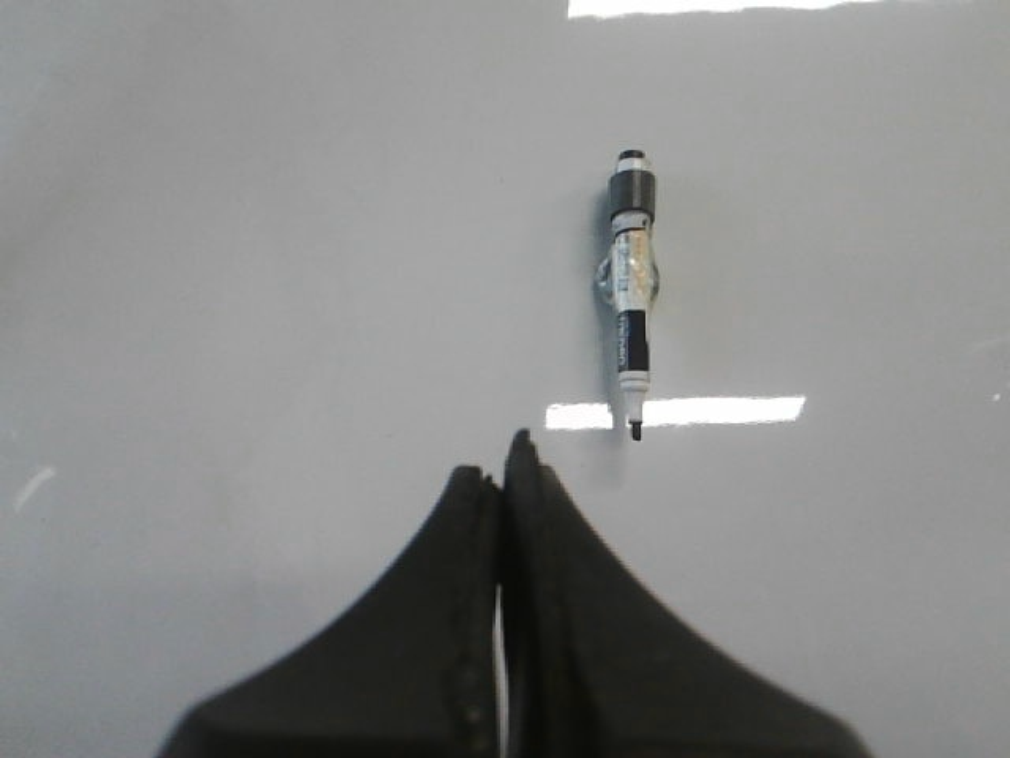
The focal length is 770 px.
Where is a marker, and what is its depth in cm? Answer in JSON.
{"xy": [633, 294], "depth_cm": 35.8}
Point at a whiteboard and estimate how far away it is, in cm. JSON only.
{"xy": [237, 237], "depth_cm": 38.5}
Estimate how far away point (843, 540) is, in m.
0.363
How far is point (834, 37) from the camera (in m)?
0.404
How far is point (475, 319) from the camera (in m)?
0.380
